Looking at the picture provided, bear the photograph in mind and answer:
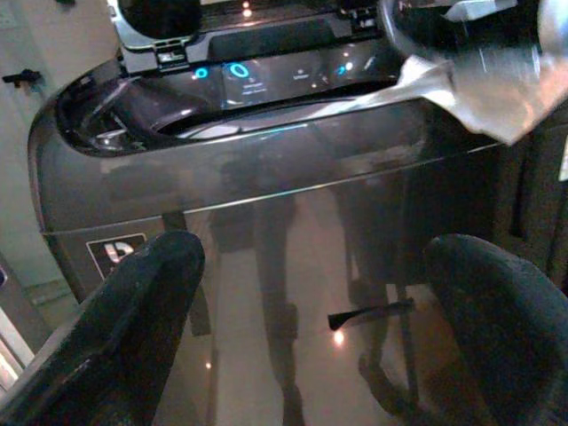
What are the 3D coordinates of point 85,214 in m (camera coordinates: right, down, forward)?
(-0.156, 0.002, 0.279)

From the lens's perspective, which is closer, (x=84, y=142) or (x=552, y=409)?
(x=552, y=409)

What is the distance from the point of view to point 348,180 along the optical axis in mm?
299

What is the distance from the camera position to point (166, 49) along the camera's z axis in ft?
1.93

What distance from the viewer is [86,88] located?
1.372 ft

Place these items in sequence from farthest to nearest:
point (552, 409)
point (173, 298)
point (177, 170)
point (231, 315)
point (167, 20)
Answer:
point (167, 20) → point (231, 315) → point (177, 170) → point (173, 298) → point (552, 409)

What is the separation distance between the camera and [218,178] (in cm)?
28.0

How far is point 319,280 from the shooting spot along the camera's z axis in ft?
1.12

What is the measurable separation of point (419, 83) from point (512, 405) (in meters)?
0.29

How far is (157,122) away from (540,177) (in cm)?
52.1

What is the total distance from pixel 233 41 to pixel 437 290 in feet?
2.01

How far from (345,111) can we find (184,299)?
0.23 m

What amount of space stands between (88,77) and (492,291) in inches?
19.96

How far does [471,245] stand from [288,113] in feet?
2.19

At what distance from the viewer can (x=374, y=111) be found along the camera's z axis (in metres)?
0.28

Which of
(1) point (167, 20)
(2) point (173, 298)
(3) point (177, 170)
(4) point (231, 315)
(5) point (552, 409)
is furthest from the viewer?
(1) point (167, 20)

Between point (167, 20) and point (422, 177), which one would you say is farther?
point (167, 20)

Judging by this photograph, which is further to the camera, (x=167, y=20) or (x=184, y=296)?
(x=167, y=20)

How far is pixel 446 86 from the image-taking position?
0.975ft

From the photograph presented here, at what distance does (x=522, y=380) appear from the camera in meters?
0.06

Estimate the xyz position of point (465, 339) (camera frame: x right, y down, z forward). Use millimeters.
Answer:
(41, 30, 83)

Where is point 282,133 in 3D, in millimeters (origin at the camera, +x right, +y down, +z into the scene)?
(-3, -59, 276)

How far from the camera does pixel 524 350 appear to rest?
63mm
